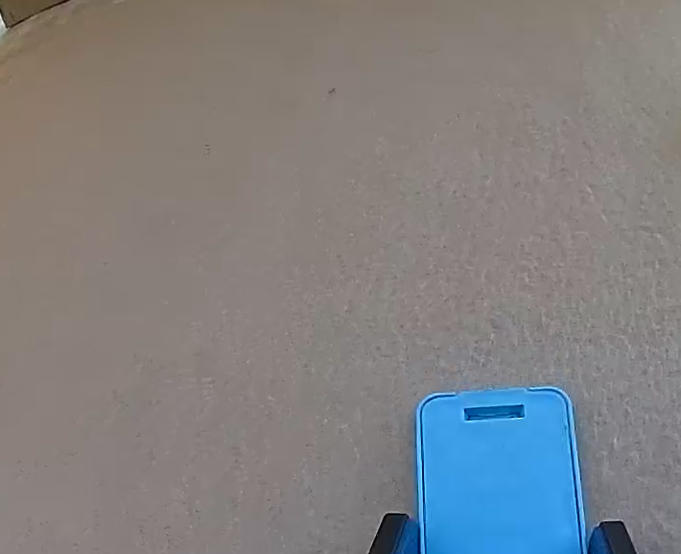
| farther object (point (248, 337) | point (446, 3)) | Point (446, 3) |
| lens-to-point (585, 180) distance | 16cm |
| greater camera distance (point (558, 418), point (9, 497)) | Point (9, 497) |
| depth reading for point (335, 413) | 14cm |
| point-to-point distance point (9, 497)–point (585, 180) | 20cm |
| depth reading for point (475, 283) | 15cm |
